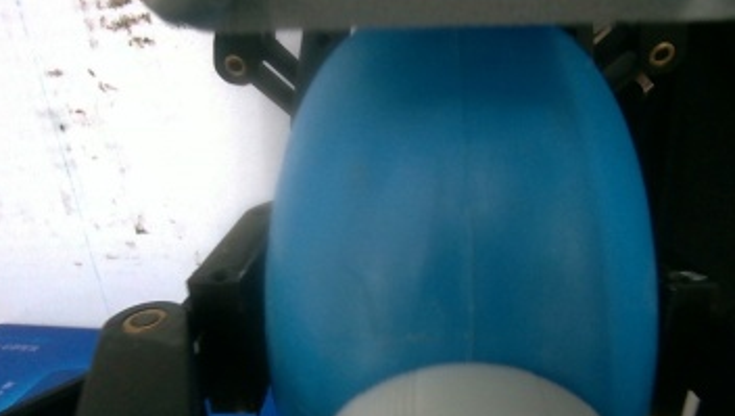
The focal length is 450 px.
distance camera to the point at (180, 128) = 27 cm
distance from camera to the bottle near (464, 224) = 6 cm
which nearer the point at (479, 44) vs the point at (172, 214) = the point at (479, 44)
the point at (479, 44) ↔ the point at (172, 214) distance = 27 cm
farthest of the point at (376, 176) and the point at (731, 132) = the point at (731, 132)
range to the point at (460, 139) = 6 cm
